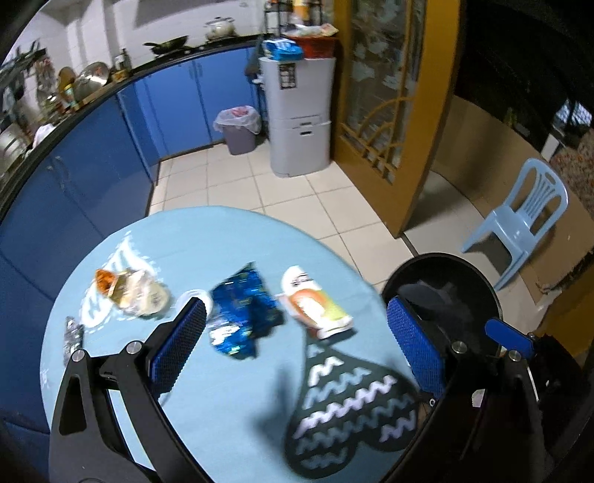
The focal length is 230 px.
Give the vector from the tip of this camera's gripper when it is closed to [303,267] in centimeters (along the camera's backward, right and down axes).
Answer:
(-13.9, 0.9, -0.1)

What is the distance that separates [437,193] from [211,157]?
5.114ft

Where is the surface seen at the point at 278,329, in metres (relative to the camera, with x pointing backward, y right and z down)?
(-0.224, -0.018, 0.094)

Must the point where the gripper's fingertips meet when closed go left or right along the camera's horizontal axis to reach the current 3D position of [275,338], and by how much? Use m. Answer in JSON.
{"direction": "left", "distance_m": 0.021}

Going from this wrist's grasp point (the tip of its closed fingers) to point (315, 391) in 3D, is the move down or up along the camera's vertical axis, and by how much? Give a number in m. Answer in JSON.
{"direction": "down", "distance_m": 0.110}

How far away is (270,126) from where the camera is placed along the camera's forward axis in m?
1.146

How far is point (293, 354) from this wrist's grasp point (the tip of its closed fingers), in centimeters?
11.1

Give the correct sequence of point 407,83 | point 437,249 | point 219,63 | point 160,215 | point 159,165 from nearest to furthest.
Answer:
1. point 160,215
2. point 407,83
3. point 437,249
4. point 219,63
5. point 159,165

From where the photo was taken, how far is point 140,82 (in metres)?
1.010

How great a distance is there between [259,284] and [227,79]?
1592 mm

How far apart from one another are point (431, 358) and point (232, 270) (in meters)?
0.241

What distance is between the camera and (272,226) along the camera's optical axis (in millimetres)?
310

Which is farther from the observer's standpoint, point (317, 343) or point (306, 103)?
point (306, 103)

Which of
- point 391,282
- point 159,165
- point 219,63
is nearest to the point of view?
point 391,282

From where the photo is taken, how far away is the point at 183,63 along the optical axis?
1.045 metres

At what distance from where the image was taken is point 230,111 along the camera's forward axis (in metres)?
1.398

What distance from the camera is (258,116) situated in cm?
140.6

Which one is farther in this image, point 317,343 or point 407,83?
point 407,83

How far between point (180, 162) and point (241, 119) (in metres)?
0.605

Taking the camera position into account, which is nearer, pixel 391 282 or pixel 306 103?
pixel 391 282

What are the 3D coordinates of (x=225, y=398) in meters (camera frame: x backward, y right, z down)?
(-0.176, -0.069, 0.155)

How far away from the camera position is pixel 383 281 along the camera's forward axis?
898mm

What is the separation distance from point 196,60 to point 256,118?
2.059 ft

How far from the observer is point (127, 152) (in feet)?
3.193

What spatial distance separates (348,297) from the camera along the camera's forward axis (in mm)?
244

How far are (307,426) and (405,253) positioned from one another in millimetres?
962

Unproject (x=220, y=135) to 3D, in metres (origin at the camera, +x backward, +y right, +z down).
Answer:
(-1.580, -0.585, -0.801)
